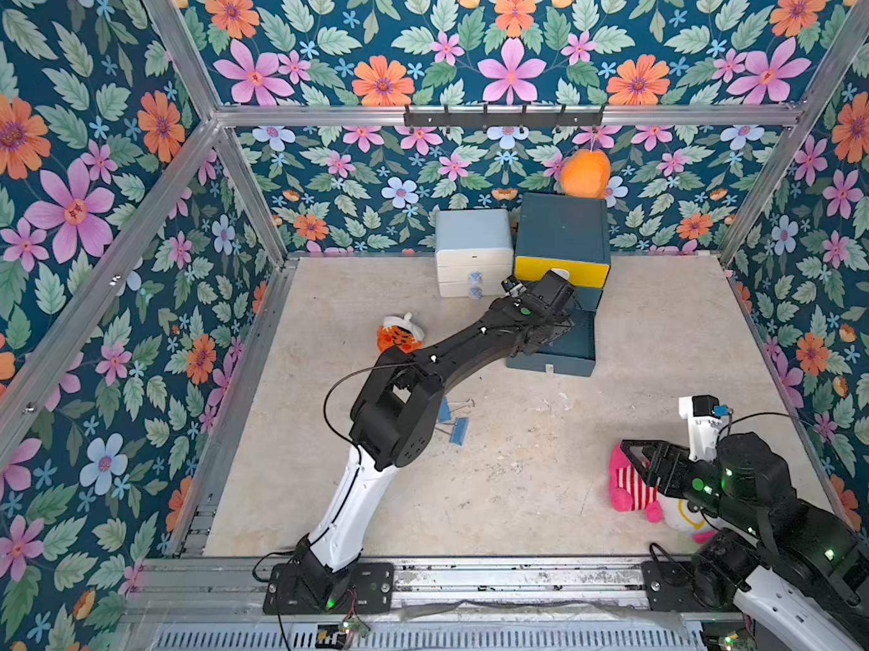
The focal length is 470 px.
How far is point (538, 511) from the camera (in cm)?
83.1
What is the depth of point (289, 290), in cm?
115.9
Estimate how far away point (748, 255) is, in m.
1.19
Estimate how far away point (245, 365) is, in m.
1.08
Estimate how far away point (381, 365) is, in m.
0.57
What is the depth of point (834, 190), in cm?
89.6
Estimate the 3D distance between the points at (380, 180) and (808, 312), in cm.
97.4
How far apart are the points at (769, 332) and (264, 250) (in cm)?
126.4
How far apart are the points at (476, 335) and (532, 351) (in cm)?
26.0
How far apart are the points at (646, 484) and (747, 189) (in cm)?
80.2
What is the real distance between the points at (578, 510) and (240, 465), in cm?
63.7
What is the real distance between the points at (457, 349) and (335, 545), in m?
0.31
